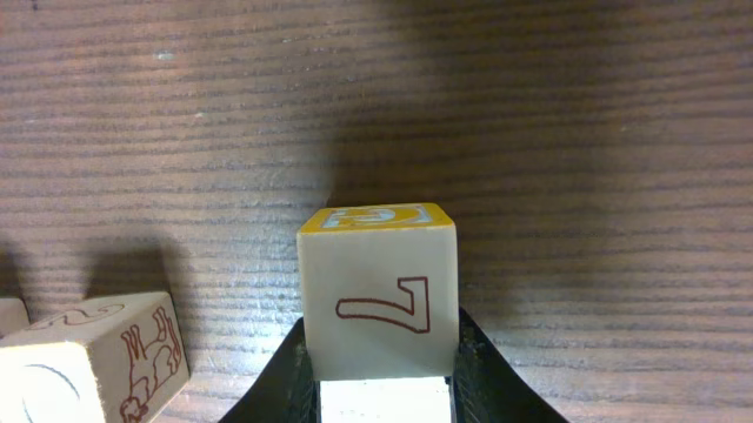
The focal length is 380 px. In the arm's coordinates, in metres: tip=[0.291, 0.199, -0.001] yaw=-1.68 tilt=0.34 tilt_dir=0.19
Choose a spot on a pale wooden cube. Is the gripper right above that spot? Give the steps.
Pale wooden cube: pixel (95, 368)
Going straight down, the gripper lands at: (372, 349)
Gap right in the image: about -0.060 m
Gap up in the image: about 0.000 m
Image right, in the arm's axes = (cos(yaw), sin(yaw)) = (cos(-1.68), sin(-1.68)) = (-0.109, -0.994)
Image up, in the arm's axes = (-sin(yaw), cos(yaw)) = (0.994, -0.109)
Move = gap right * image right + gap up * image up = -0.060 * (-0.109, -0.994) + 0.000 * (0.994, -0.109) = (0.007, 0.060) m
Goal = tip + move = (0.291, 0.199) + (0.007, 0.060) = (0.298, 0.259) m
Length of the move = sqrt(0.007^2 + 0.060^2) = 0.060 m
Lined up (within 0.02 m)? 0.060 >= 0.02, so no
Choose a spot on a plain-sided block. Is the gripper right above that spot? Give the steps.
Plain-sided block: pixel (378, 250)
Going straight down, the gripper lands at: (372, 349)
Gap right in the image: about 0.002 m
Gap up in the image: about 0.028 m
Image right, in the arm's axes = (cos(yaw), sin(yaw)) = (cos(-1.68), sin(-1.68)) = (-0.109, -0.994)
Image up, in the arm's axes = (-sin(yaw), cos(yaw)) = (0.994, -0.109)
Move = gap right * image right + gap up * image up = 0.002 * (-0.109, -0.994) + 0.028 * (0.994, -0.109) = (0.028, -0.005) m
Goal = tip + move = (0.291, 0.199) + (0.028, -0.005) = (0.319, 0.194) m
Length of the move = sqrt(0.028^2 + (-0.005)^2) = 0.028 m
Lined up (within 0.02 m)? 0.028 >= 0.02, so no
